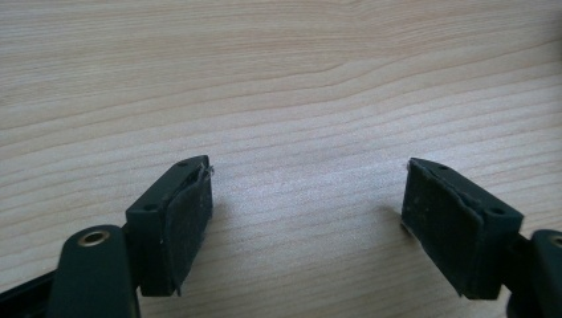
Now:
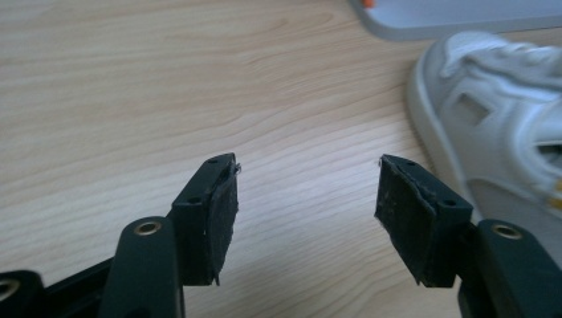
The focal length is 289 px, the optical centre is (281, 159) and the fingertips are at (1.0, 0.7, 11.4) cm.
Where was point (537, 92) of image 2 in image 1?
out of view
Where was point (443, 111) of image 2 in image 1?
out of view
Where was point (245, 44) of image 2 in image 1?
out of view
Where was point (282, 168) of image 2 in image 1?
[402, 131]
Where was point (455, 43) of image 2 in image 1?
out of view
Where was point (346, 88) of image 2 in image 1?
[480, 39]
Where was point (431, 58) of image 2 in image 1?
out of view
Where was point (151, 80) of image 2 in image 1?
[233, 14]
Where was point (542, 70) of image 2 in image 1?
out of view
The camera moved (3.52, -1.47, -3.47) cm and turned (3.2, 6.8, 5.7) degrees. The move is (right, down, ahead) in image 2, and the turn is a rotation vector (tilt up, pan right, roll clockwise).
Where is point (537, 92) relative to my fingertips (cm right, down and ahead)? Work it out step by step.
In image 1: out of view, so can't triangulate
Depth by eye ≈ 12.1 cm
Right of the camera ≈ 10.9 cm
Down from the camera ≈ -2.9 cm
From the fingertips = (right, down, depth) - fingertips = (10.9, -2.9, 12.1) - (1.0, 0.7, 11.4) = (9.9, -3.6, 0.7) cm
Between the fingers? no
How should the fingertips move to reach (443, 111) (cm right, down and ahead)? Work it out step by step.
In image 1: out of view, so can't triangulate
Depth by eye ≈ 15.9 cm
Right of the camera = (x - centre x) * depth / focal length = (443 - 281) * 15.9 / 289 = 8.9 cm
Down from the camera = (y - centre y) * depth / focal length = (111 - 159) * 15.9 / 289 = -2.6 cm
From the fingertips = (right, down, depth) - fingertips = (8.9, -2.6, 15.9) - (1.0, 0.7, 11.4) = (7.9, -3.3, 4.5) cm
Between the fingers? no
